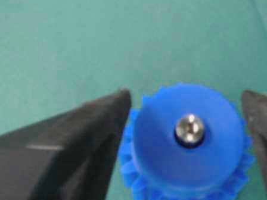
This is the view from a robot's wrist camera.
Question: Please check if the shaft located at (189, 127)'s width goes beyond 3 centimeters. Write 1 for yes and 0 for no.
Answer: 0

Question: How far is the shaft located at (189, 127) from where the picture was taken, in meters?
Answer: 0.163 meters

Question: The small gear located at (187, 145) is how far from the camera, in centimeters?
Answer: 16.2 centimeters

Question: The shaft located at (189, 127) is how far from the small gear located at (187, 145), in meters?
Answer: 0.007 meters

